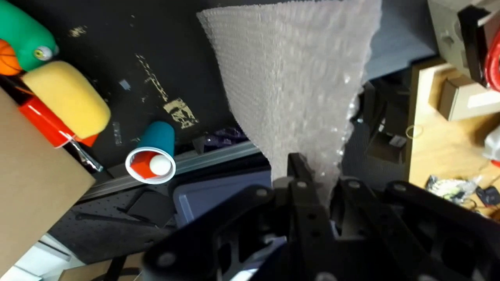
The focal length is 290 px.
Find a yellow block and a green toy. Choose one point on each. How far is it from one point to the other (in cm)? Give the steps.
Yellow block: at (66, 97), depth ≈ 53.6 cm
Green toy: at (29, 33), depth ≈ 48.9 cm
Offset across the image ≈ 10.7 cm
Depth offset = 53.6 − 48.9 = 4.7 cm
Total distance = √(offset across the image² + depth offset²) = √(10.7² + 4.7²) = 11.7 cm
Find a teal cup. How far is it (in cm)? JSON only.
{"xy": [160, 136], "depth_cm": 61.8}
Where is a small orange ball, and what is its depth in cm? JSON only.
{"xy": [8, 58], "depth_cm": 50.9}
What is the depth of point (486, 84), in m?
0.476
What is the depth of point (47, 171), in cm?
62.7
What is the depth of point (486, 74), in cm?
46.3
